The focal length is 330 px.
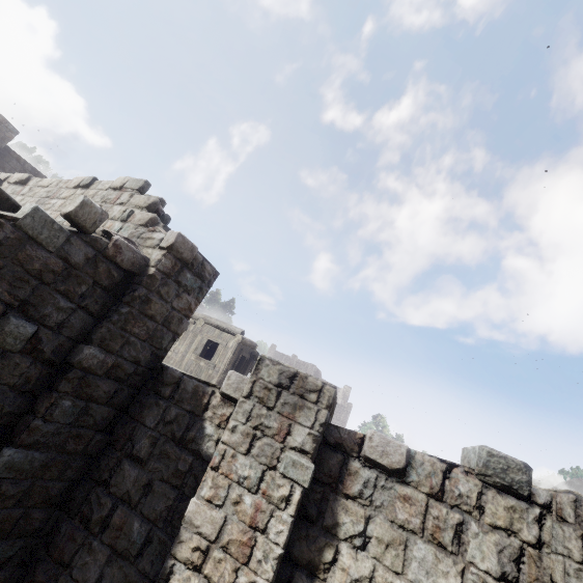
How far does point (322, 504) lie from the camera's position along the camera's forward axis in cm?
458

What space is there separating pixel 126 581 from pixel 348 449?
131 inches

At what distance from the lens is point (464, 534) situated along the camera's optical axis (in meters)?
4.24

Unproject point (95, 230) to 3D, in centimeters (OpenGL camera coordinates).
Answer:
(-304, 95, -518)

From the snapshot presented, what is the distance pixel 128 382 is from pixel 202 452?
1664 millimetres

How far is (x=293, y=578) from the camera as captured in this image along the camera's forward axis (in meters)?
4.27

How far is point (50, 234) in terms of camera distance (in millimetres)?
4369

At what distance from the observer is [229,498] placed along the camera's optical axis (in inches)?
174

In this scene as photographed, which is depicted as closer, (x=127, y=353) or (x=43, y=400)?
(x=43, y=400)

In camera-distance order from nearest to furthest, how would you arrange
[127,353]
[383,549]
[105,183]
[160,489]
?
[383,549] < [160,489] < [127,353] < [105,183]

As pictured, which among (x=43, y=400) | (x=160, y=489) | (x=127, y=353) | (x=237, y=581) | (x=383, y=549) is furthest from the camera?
(x=127, y=353)

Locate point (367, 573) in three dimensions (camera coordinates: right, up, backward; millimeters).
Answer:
(939, -3444, -4198)

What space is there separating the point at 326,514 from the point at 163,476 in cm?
240

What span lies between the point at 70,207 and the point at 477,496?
6.65m

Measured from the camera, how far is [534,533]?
4160mm

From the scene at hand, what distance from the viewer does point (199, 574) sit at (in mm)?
4090

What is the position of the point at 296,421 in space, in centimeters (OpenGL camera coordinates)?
(7, -182, -473)

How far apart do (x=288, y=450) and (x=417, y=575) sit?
6.76 ft

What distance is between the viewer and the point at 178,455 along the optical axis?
5.11 metres

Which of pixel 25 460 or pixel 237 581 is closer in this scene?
pixel 237 581

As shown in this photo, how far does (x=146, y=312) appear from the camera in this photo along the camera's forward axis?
18.0ft

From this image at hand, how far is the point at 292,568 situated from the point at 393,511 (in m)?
1.46

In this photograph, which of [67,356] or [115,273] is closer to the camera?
[67,356]
